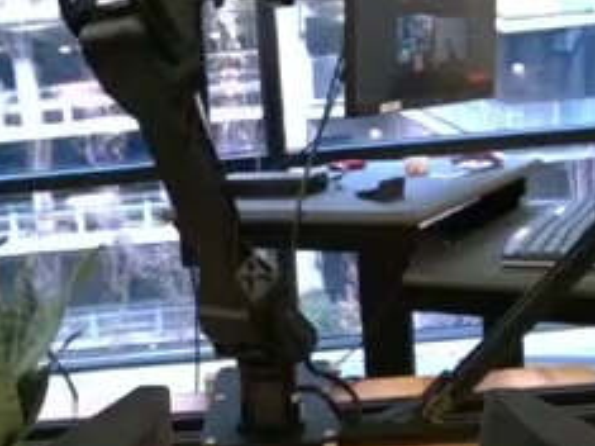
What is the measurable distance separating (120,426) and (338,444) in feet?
2.22

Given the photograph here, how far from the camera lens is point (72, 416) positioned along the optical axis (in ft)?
2.64

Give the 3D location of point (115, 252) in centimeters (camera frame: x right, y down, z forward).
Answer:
(-75.0, 12.1, 331.4)

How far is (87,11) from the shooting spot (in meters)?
0.60

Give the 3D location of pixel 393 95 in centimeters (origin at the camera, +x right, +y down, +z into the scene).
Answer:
(13.7, -18.4, 122.1)

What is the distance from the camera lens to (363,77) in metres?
1.14

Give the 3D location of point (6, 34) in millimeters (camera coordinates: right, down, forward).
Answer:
(-1145, -736, 3195)

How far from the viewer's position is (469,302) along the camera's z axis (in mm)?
1052

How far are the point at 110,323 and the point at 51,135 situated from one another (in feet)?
2.61

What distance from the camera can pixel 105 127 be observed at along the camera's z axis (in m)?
3.25

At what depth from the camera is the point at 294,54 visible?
10.380ft

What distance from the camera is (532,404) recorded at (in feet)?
0.33

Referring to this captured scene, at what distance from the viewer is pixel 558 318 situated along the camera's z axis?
0.99 metres

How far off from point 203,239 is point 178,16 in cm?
18.1

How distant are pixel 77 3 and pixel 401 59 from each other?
723 mm

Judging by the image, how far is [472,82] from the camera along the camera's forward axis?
1.50 metres

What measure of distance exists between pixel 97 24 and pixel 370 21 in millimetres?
615

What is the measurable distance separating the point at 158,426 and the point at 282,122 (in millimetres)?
3090
